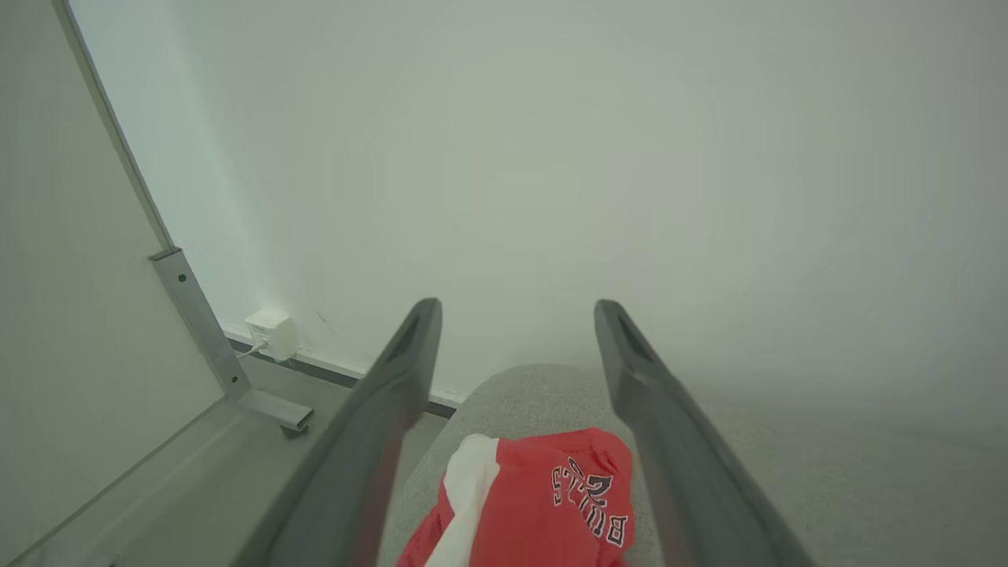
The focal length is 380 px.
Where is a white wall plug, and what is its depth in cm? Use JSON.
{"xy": [272, 332], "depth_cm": 76.5}
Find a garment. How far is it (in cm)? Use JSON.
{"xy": [543, 505], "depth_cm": 21.2}
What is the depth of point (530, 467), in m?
0.240
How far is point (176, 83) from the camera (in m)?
0.624
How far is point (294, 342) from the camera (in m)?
0.811
